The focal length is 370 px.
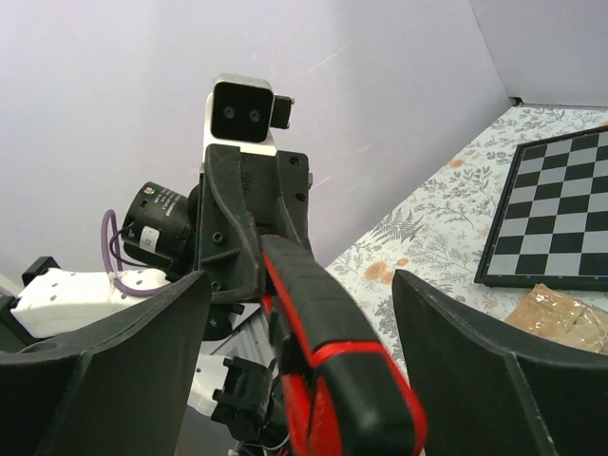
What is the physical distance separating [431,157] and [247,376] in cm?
62.2

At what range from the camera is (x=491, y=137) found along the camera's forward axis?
0.78 meters

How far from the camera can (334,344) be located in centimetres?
7.5

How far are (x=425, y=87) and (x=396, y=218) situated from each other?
284mm

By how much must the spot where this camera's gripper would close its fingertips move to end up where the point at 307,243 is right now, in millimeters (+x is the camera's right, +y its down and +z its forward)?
(3, -13, 39)

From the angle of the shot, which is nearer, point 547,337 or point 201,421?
point 547,337

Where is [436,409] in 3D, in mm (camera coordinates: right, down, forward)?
(36, 48, 100)

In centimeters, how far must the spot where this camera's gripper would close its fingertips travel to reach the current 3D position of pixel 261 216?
10.4

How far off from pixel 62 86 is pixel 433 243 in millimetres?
666

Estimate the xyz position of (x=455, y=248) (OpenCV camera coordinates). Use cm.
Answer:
(25.1, 2.7, 61.8)

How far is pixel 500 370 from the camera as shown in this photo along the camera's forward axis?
68mm

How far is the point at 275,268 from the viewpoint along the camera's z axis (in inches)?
5.20

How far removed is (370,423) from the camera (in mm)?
62

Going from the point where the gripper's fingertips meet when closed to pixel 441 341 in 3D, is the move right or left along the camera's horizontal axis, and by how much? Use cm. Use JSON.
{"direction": "right", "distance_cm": 3.7}

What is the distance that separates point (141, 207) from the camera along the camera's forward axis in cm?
30.2

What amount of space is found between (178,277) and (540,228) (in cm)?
48.3

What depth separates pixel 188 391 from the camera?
0.12 meters

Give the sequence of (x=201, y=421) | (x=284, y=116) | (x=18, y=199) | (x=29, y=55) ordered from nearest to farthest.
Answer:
(x=284, y=116) < (x=29, y=55) < (x=18, y=199) < (x=201, y=421)

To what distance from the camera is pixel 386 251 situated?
721 millimetres

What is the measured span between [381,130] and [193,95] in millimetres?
382

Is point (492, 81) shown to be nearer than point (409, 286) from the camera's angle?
No

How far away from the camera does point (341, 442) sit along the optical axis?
6.7 cm

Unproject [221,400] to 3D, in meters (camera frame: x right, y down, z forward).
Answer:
(-0.103, 0.210, 0.463)

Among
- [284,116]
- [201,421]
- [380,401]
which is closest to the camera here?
[380,401]

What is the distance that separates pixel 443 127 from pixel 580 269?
0.48m

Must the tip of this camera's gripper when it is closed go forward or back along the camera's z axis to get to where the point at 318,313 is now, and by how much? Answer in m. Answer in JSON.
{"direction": "back", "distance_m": 0.063}

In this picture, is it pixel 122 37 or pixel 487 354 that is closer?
pixel 487 354
